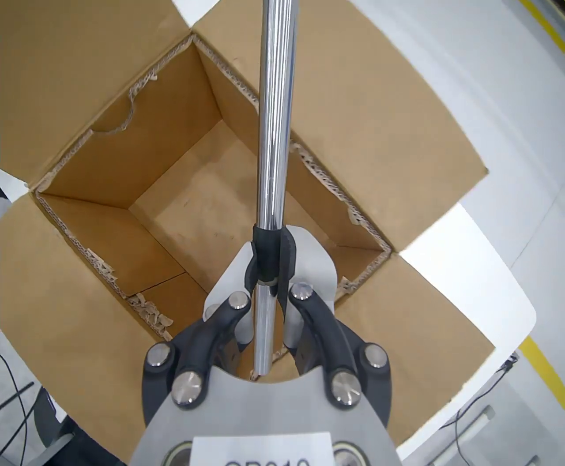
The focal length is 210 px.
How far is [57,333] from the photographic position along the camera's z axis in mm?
196

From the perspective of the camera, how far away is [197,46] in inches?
8.27

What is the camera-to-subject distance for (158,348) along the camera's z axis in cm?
6.9

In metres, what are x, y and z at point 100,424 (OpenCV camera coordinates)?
(-0.175, 0.188, 0.196)

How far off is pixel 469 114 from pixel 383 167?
51.80 inches

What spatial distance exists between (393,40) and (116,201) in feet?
4.611

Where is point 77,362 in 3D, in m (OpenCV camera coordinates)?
(-0.195, 0.126, 0.196)

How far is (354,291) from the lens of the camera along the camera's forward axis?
0.213m

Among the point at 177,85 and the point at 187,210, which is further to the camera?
the point at 187,210

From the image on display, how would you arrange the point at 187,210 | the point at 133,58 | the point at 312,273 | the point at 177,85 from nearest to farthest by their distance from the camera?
the point at 312,273
the point at 133,58
the point at 177,85
the point at 187,210

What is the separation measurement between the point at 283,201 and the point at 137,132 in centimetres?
24.6

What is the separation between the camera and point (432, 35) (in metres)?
1.003

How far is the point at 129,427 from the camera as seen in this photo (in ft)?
0.645

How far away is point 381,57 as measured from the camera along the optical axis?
195 millimetres

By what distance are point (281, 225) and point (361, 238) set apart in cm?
15.0

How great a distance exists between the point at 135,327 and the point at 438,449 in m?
1.626

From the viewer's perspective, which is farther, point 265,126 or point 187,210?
point 187,210

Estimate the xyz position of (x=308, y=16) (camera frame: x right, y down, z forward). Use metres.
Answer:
(0.030, -0.212, 0.194)

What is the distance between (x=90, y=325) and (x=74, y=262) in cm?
6.3

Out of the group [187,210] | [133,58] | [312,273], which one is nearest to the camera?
[312,273]

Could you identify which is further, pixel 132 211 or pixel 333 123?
pixel 132 211

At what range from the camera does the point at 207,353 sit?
66 millimetres

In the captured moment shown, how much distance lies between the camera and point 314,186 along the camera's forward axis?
0.243 meters
